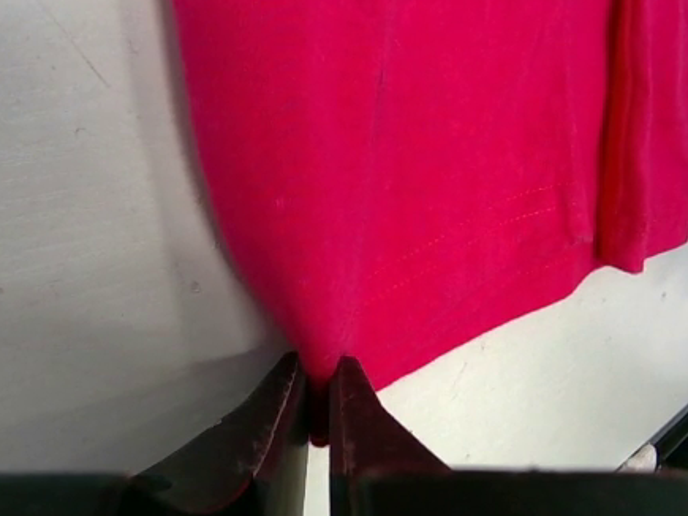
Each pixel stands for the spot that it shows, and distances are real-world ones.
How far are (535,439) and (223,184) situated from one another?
0.611 feet

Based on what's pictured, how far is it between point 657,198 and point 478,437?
0.119 meters

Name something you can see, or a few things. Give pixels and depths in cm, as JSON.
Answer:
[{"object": "red cloth", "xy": [429, 127], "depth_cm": 15.4}]

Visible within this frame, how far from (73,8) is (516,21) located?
0.113 meters

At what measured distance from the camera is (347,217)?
0.134 m

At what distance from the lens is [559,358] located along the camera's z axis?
0.808ft

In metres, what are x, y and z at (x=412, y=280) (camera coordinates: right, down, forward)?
(0.018, 0.006, 0.162)

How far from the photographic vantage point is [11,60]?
96 millimetres

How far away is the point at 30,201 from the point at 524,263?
145 mm

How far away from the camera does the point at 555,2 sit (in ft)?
0.581

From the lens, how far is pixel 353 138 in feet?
0.434

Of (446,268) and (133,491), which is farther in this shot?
(446,268)

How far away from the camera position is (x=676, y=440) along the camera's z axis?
0.360 m

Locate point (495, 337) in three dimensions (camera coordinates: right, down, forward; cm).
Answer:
(5.2, 2.7, 21.1)

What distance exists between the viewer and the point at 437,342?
17.7 cm

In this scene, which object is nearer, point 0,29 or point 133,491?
point 133,491

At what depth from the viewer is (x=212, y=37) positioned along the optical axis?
10.9 centimetres
